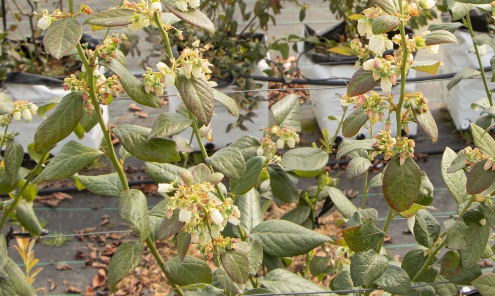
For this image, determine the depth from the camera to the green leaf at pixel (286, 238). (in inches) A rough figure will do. 27 inches
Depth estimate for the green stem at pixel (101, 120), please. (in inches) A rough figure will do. 25 inches
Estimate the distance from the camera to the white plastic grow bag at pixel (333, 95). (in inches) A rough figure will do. 53 inches
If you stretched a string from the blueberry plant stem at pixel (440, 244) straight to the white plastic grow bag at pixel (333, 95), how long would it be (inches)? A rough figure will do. 28 inches
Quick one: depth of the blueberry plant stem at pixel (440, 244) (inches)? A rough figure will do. 26 inches
